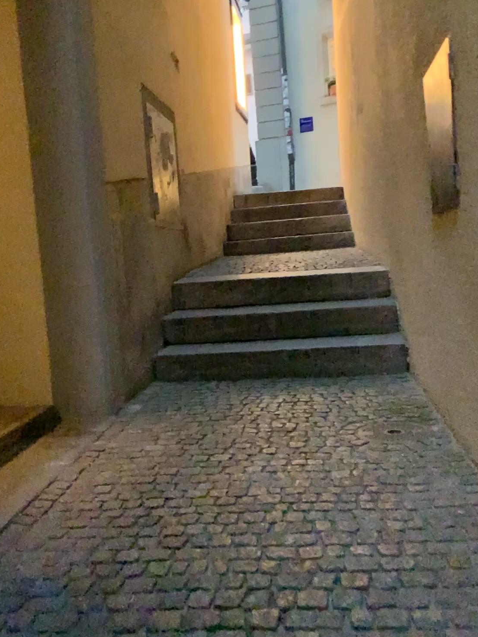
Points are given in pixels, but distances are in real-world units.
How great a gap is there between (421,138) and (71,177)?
1502mm

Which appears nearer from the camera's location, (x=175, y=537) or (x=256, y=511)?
(x=175, y=537)

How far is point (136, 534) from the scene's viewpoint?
1.80m

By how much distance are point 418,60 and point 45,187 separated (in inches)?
65.4

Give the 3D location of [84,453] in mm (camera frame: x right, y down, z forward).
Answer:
(-560, 489, 2535)

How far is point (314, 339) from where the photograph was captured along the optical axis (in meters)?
3.88

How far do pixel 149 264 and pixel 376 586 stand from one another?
8.75ft

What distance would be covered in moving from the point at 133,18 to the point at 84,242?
58.7 inches

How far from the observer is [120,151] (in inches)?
136

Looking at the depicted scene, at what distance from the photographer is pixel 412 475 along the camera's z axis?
208cm

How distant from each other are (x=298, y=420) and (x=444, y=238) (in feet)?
3.03

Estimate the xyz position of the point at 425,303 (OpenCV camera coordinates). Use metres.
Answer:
(0.85, -0.07, 3.09)

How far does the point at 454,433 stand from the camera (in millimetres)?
2461

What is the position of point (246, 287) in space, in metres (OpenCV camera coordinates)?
(0.05, -0.20, 4.48)

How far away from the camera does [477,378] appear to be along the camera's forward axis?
206 centimetres

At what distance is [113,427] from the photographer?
2.88m

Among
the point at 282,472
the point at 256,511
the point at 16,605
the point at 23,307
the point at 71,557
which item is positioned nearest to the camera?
the point at 16,605

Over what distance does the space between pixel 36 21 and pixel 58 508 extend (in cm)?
209

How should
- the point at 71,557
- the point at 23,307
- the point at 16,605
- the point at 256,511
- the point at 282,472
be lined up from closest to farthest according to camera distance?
the point at 16,605 → the point at 71,557 → the point at 256,511 → the point at 282,472 → the point at 23,307

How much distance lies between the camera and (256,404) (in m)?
3.11

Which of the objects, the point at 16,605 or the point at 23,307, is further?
the point at 23,307

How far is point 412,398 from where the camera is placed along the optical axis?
3.06 meters
